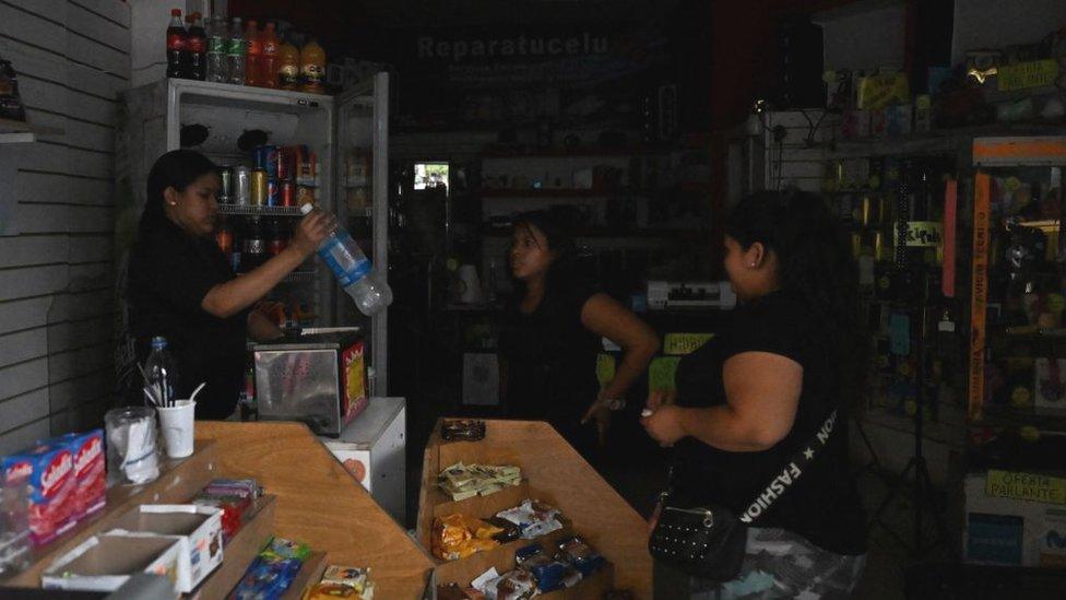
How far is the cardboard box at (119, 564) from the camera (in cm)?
154.5
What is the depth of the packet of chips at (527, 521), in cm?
301.2
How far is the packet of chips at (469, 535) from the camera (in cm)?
281.0
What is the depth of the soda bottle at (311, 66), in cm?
476.2
